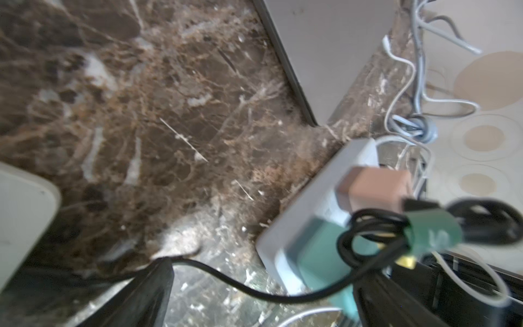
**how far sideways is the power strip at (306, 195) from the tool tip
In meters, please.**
The arm's lateral step to align the jaws with the power strip at (306, 195) is 0.043 m right.

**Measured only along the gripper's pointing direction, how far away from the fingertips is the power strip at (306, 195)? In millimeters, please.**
Moving straight along its axis, the tool tip reaches the level of the power strip at (306, 195) after 74 mm.

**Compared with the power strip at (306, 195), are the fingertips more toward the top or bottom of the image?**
The fingertips are closer to the bottom edge than the power strip at (306, 195).

